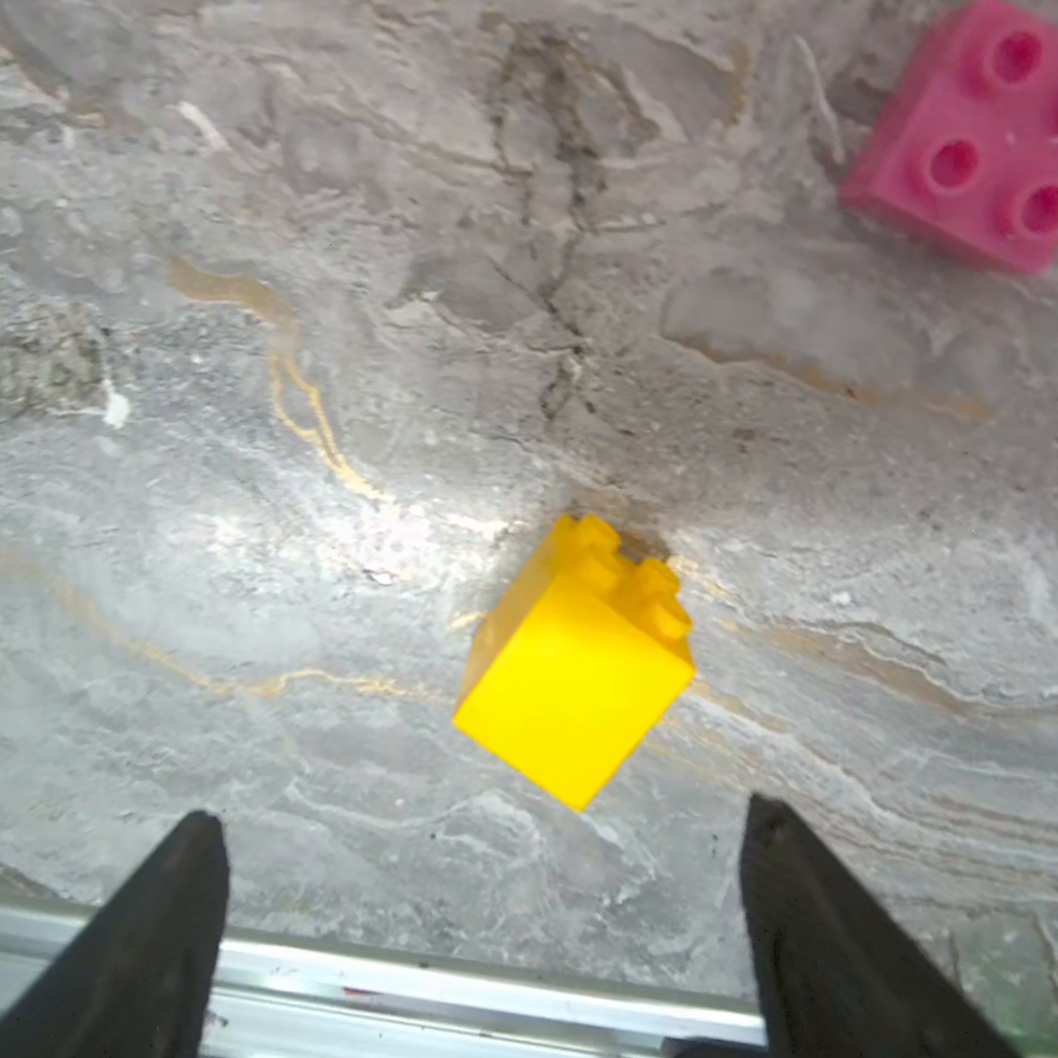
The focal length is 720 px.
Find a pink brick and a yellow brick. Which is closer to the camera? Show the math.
Pink brick: at (1013, 112), depth ~ 11.6 cm
Yellow brick: at (576, 667), depth ~ 13.6 cm
Compare the depths: 11.6 < 13.6
Answer: pink brick
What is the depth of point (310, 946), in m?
0.205
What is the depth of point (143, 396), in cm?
17.1
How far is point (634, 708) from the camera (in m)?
0.137
